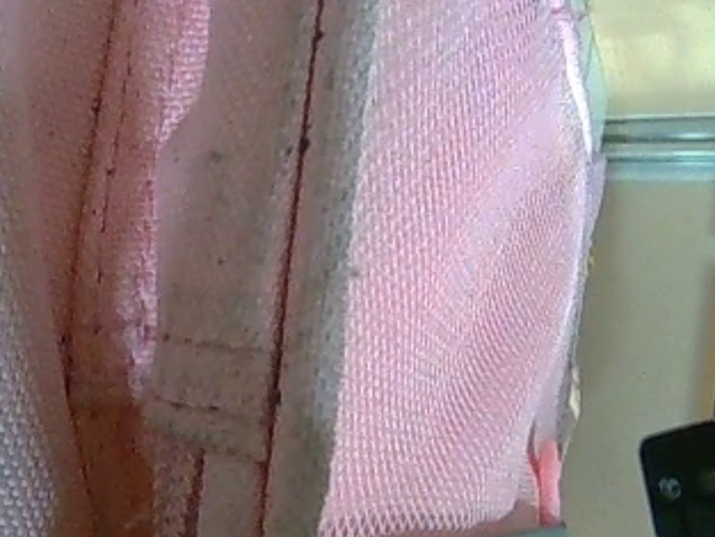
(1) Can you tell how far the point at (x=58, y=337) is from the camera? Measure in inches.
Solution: About 3.6 inches.
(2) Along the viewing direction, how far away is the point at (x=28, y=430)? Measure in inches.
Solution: Roughly 3.2 inches from the viewpoint.
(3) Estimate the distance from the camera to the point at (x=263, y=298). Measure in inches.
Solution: Estimated at 3.0 inches.
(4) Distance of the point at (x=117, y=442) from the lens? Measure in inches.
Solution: Approximately 3.6 inches.
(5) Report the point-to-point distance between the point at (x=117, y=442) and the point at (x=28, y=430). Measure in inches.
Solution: It's about 0.5 inches.
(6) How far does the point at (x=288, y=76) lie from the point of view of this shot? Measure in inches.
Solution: Maybe 3.1 inches.
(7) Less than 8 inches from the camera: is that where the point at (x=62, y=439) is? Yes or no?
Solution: yes
